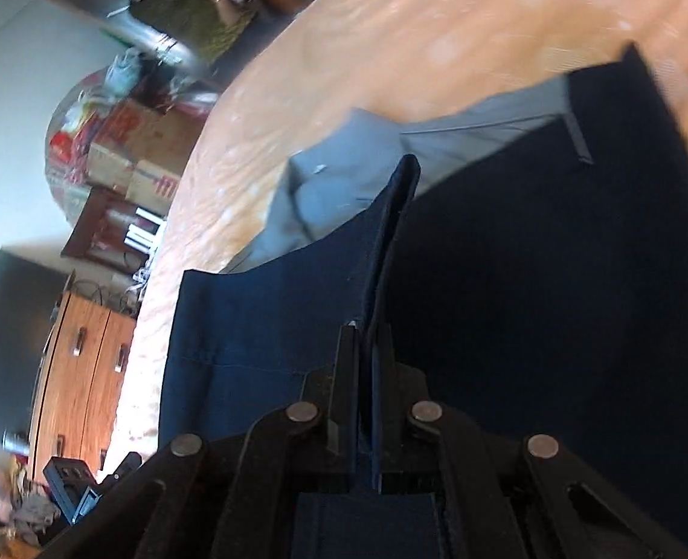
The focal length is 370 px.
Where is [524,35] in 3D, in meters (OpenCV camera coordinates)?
(0.137, -0.185, 0.219)

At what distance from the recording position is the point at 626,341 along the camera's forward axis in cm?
12.1

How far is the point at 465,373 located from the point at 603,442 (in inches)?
3.13

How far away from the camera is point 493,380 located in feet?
0.545

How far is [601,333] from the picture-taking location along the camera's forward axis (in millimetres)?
132

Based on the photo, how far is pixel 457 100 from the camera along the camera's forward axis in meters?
0.256

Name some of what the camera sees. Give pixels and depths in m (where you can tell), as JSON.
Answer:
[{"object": "dresser", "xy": [80, 367], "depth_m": 1.203}, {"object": "navy garment", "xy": [551, 288]}]

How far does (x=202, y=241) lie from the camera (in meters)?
0.657

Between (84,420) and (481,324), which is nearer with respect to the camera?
(481,324)

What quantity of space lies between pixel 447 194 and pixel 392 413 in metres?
0.179

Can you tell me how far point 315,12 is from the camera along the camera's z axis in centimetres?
81.9

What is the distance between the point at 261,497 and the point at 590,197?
0.602 ft

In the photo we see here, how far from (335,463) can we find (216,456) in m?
0.026

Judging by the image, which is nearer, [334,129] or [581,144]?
[581,144]

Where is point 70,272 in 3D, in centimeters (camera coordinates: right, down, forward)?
(-138.6, -0.8, 153.4)

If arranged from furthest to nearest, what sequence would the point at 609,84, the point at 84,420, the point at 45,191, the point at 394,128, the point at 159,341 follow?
1. the point at 45,191
2. the point at 84,420
3. the point at 159,341
4. the point at 394,128
5. the point at 609,84

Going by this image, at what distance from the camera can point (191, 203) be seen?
87.1cm

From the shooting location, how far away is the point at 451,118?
25.2cm
